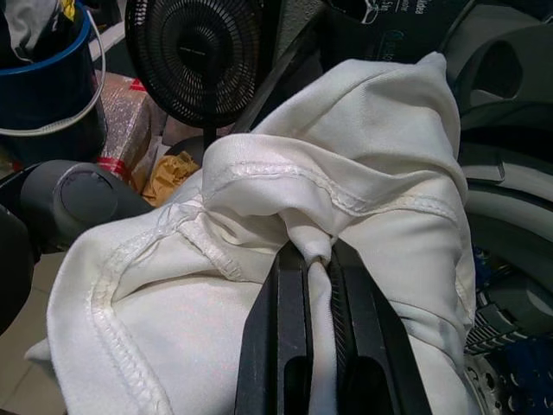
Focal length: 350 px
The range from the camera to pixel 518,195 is 0.310m.
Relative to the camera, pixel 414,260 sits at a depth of 0.105m.
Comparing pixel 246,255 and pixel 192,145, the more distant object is pixel 192,145.
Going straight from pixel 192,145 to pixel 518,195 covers 0.803m.
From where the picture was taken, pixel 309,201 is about 0.097m away.
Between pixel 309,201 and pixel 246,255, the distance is 0.026m.
